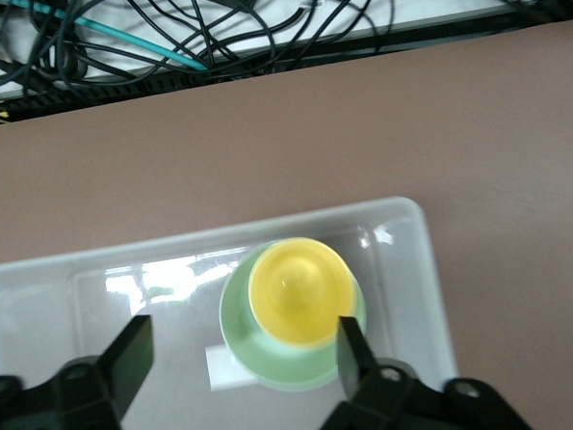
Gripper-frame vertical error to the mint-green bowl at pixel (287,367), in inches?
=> down 3.0
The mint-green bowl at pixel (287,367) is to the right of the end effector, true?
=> yes
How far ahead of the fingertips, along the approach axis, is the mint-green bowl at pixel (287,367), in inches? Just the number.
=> 4.6
